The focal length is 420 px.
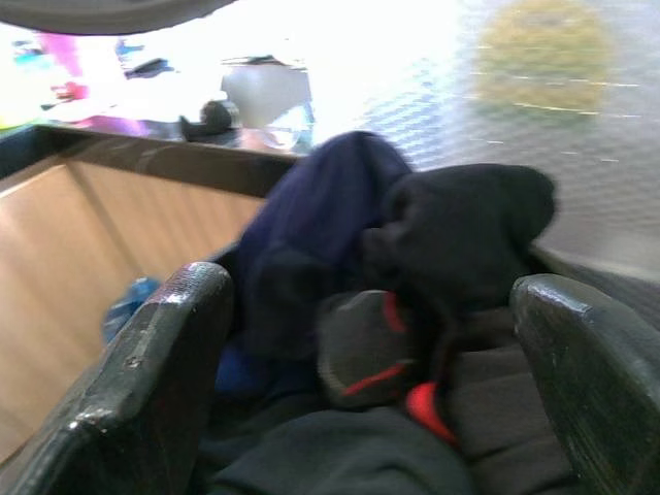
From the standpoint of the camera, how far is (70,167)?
0.962 m

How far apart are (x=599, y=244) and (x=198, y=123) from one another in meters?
0.621

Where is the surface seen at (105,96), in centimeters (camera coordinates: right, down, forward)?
(-51.2, -33.5, 93.0)

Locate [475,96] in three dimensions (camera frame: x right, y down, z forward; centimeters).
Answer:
(9.8, -10.5, 29.2)

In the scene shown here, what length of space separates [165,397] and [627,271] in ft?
1.199

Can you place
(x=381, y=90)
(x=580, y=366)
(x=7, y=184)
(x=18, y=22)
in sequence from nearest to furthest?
(x=580, y=366) < (x=18, y=22) < (x=381, y=90) < (x=7, y=184)

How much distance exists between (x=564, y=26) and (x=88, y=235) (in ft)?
3.624

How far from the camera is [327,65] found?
0.333m

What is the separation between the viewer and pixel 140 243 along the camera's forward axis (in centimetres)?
105.5

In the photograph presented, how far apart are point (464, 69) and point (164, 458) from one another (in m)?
0.292

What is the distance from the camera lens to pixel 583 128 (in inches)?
10.61

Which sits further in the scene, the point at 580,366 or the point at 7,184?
the point at 7,184

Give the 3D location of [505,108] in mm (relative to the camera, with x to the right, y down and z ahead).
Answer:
(117, -95, 288)

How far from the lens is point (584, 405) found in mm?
74

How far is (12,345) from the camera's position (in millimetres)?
969

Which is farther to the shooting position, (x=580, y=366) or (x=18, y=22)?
(x=18, y=22)

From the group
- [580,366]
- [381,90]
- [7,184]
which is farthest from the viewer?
[7,184]

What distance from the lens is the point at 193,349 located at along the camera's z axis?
0.238ft

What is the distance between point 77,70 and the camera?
35.76 inches

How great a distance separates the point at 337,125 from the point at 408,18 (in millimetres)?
111

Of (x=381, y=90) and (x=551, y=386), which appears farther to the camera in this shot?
(x=381, y=90)

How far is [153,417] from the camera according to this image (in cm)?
6.1

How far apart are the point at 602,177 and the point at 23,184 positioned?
1059 mm
